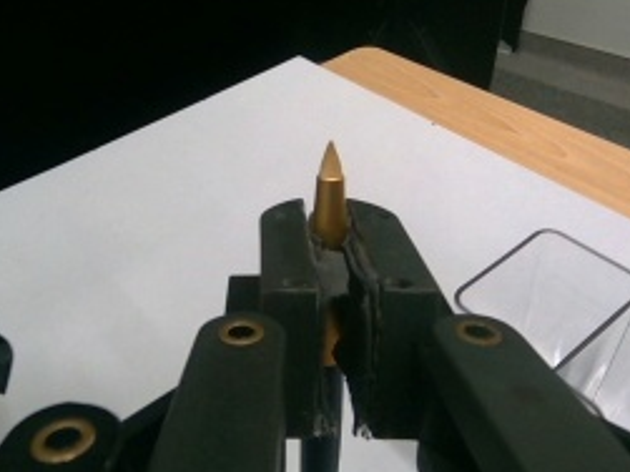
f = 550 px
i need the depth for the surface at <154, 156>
48.8 cm
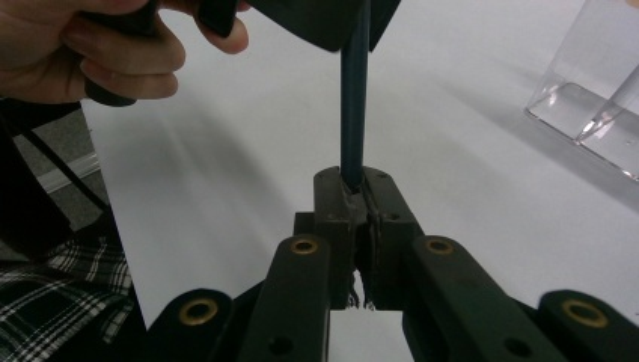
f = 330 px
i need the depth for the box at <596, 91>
20.2 cm
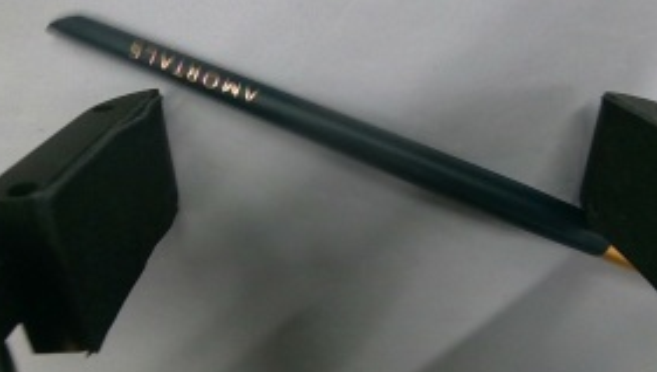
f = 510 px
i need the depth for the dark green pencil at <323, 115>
9.4 cm
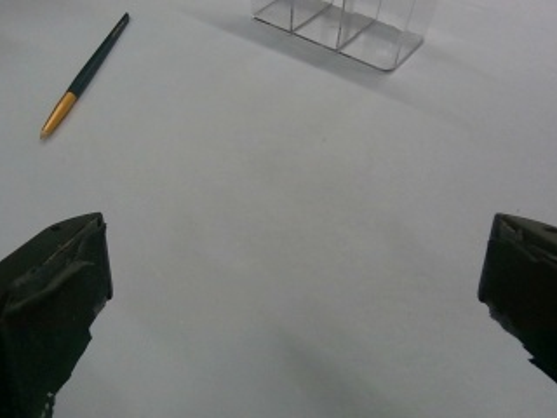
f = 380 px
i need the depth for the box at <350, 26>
25.7 cm
